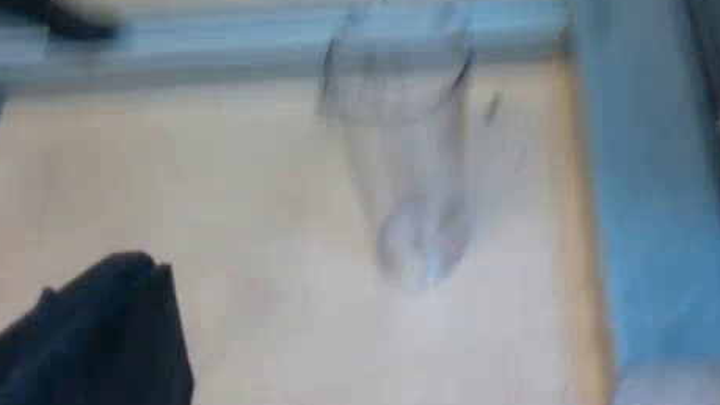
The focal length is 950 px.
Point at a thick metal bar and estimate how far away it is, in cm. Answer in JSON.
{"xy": [242, 41], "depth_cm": 46.4}
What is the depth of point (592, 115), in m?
0.402
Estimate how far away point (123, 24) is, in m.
0.472
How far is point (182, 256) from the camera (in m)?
0.423
